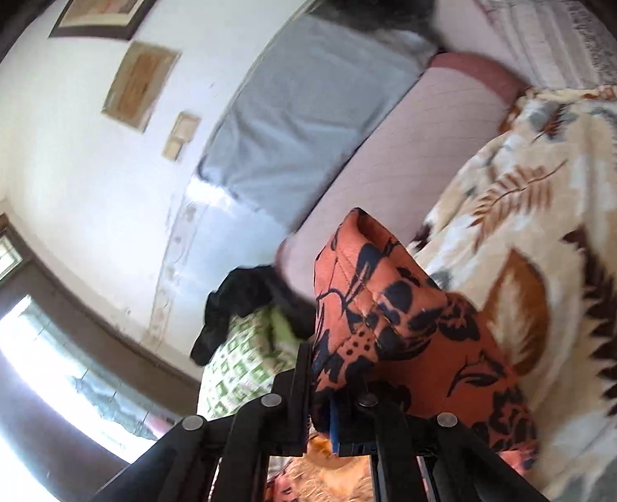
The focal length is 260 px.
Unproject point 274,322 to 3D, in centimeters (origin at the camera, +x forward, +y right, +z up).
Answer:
(64.8, -8.9, -18.4)

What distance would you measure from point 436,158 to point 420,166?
3.4cm

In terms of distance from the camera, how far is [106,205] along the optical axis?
0.877m

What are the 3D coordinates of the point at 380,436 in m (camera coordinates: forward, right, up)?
(0.056, 0.020, -0.051)

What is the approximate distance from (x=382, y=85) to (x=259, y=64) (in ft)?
1.086

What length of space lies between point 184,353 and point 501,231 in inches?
57.43

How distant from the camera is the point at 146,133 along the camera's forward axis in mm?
734

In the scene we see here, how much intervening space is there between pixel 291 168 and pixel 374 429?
0.605 m

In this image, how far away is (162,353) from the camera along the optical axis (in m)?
1.142

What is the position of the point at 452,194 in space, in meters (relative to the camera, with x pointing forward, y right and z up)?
(0.396, 0.252, 0.106)

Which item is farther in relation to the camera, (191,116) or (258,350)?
(191,116)

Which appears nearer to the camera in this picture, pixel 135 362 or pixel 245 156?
pixel 245 156

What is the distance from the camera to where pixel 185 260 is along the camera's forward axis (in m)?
0.943

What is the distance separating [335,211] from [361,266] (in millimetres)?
460

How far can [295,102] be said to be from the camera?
55.4 centimetres

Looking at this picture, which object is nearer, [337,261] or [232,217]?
[337,261]

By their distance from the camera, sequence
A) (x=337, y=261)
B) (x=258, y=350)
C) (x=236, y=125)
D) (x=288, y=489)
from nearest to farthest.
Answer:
(x=337, y=261)
(x=288, y=489)
(x=258, y=350)
(x=236, y=125)

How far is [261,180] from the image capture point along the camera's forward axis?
2.101ft

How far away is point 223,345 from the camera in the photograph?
0.636m

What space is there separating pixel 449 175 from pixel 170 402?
1.414 metres

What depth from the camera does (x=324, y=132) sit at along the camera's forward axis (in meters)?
0.558

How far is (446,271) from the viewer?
1.144 ft

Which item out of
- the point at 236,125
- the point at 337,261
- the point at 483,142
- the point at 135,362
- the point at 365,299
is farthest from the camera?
the point at 135,362
